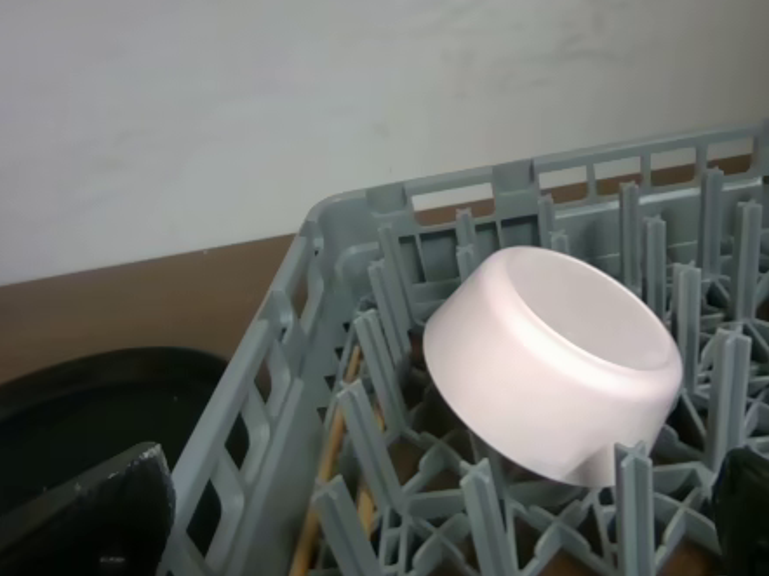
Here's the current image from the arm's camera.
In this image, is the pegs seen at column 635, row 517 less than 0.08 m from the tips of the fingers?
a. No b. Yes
a
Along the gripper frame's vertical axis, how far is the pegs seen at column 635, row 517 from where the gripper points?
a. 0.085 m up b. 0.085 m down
b
